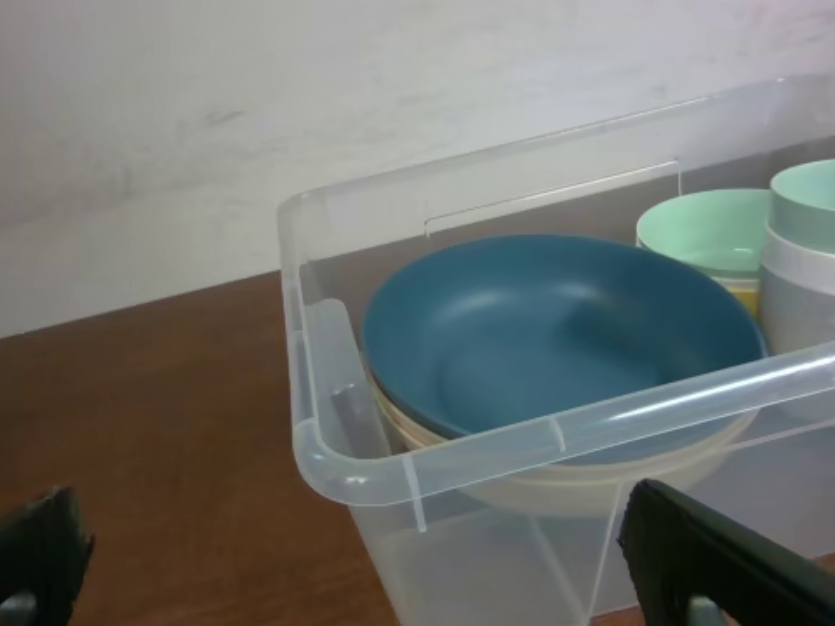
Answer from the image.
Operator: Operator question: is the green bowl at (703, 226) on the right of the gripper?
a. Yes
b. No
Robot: a
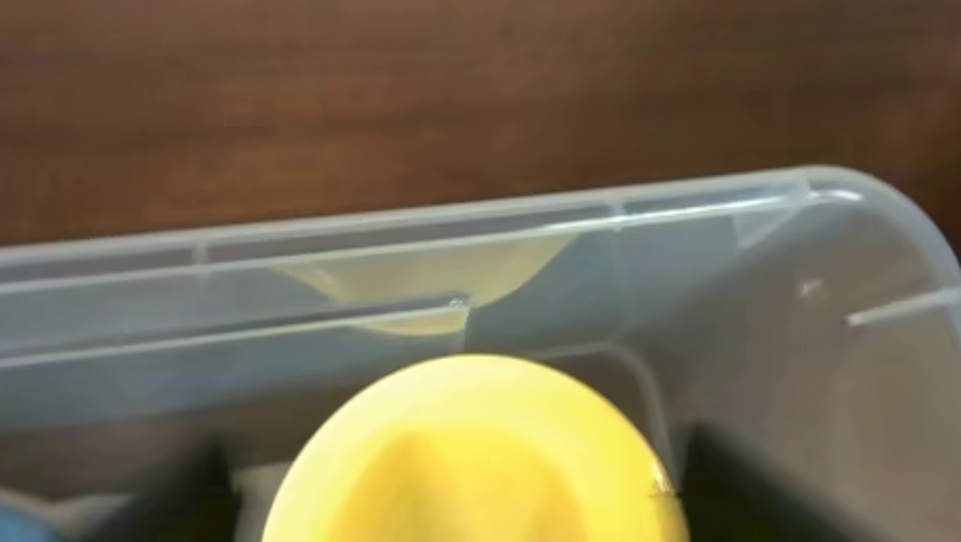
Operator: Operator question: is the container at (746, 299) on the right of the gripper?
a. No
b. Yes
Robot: b
